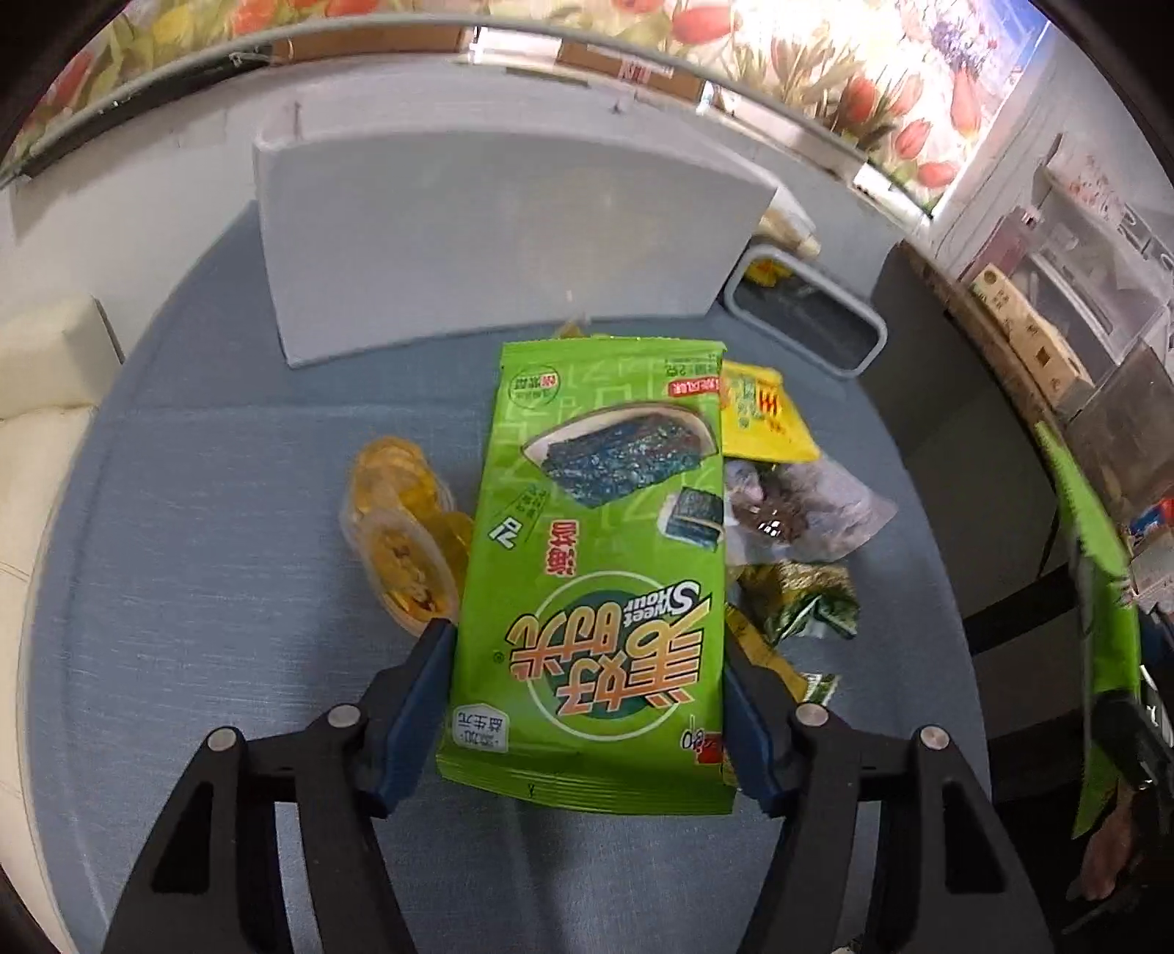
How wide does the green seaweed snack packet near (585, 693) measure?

About 6.5 centimetres, judging by the image.

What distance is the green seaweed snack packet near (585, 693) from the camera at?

Looks like 9.7 centimetres.

